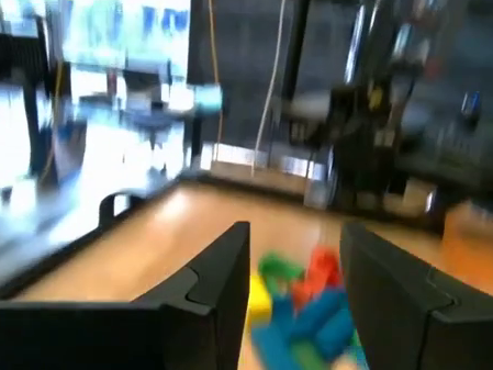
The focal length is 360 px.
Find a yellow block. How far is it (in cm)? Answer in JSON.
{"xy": [259, 306], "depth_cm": 40.8}
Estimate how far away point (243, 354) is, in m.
0.376
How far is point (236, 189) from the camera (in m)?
0.786
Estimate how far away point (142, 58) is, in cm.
331.4
